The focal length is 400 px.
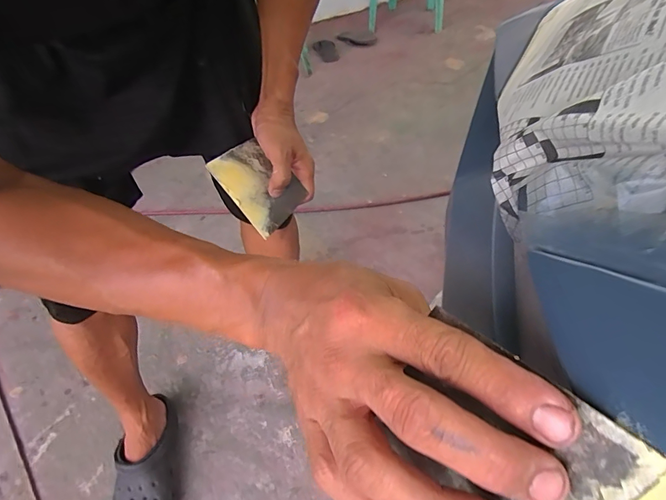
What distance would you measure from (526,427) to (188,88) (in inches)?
20.69

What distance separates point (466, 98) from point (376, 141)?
607 millimetres

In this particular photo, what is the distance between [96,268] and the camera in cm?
24.8

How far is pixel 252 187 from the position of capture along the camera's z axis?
1.759 feet

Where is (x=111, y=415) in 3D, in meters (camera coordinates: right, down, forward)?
(-0.487, 0.364, 0.887)

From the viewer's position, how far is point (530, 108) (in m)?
0.276

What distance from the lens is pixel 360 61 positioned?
222.9 cm

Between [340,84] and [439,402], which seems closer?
[439,402]

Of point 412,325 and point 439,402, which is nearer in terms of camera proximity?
point 439,402

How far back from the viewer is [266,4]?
1.501 ft

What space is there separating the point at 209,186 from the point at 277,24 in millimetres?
1126

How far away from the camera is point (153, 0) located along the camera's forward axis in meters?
0.476

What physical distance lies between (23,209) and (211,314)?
13.6 centimetres

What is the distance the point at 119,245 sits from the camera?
0.255m

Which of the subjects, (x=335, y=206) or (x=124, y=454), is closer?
(x=124, y=454)

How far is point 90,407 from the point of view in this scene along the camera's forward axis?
0.894 meters

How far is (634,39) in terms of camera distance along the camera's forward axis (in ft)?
0.762

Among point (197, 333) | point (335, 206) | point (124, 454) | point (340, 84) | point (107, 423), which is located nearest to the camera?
point (124, 454)

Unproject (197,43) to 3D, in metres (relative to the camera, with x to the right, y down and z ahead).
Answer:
(-0.171, -0.260, 0.507)

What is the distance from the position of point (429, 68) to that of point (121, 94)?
1.912 m

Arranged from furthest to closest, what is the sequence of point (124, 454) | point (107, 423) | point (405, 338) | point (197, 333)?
1. point (197, 333)
2. point (107, 423)
3. point (124, 454)
4. point (405, 338)

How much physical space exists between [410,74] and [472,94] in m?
0.349

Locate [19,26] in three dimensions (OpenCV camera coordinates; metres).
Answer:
(-0.337, -0.240, 0.433)
